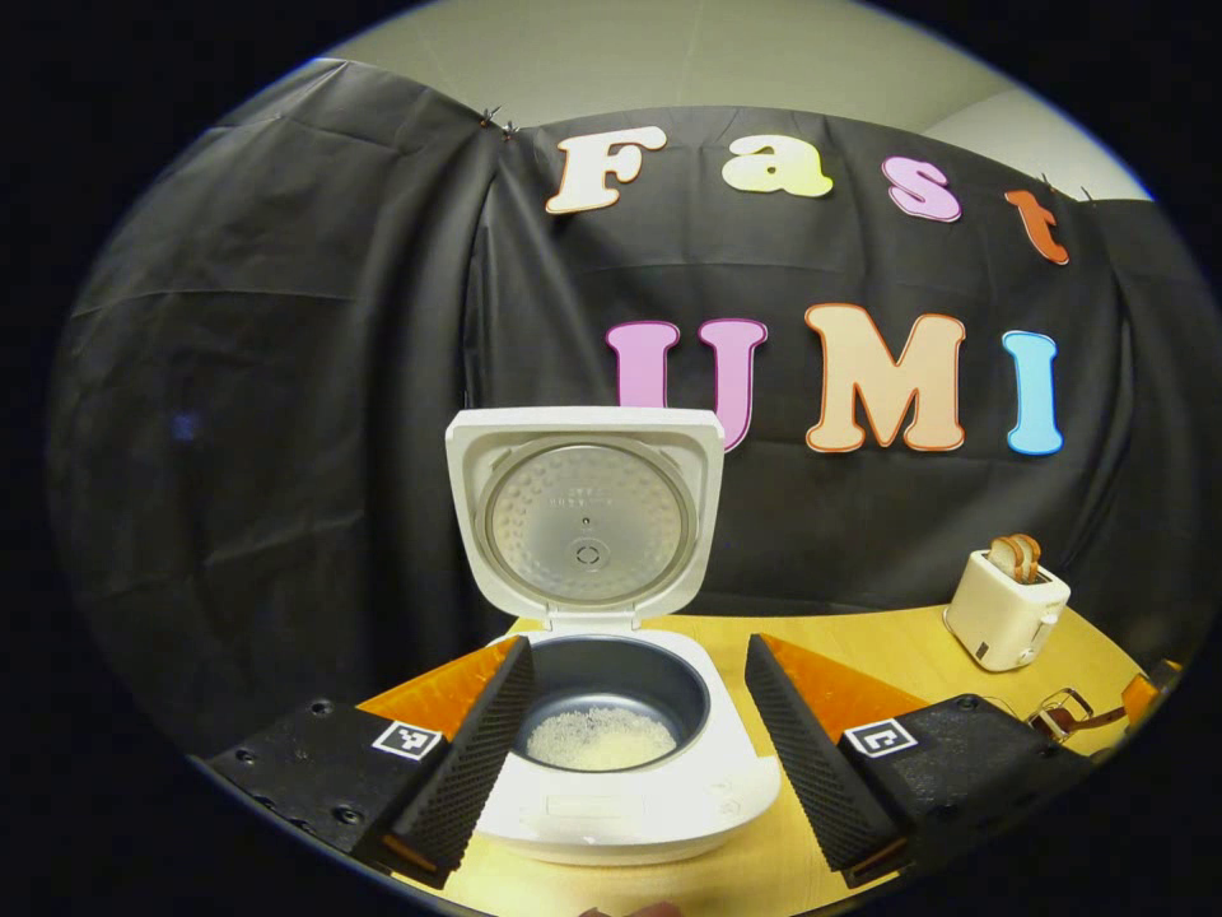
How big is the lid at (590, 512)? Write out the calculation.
Actual size ≈ 22.4 cm
Endpoints: (455, 509), (715, 516)
Size in the image = √((715 − 455)² + (516 − 509)²) = 260 px
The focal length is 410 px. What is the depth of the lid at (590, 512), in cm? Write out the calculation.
Distance = focal length × actual size / size in the image = 410 × 22.4 / 260 = 35.3 cm
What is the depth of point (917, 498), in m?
0.625
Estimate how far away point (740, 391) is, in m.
0.677
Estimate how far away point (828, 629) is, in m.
0.570
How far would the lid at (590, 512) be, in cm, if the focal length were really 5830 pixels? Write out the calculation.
Distance = focal length × actual size / size in the image = 5830 × 22.4 / 260 = 502.3 cm
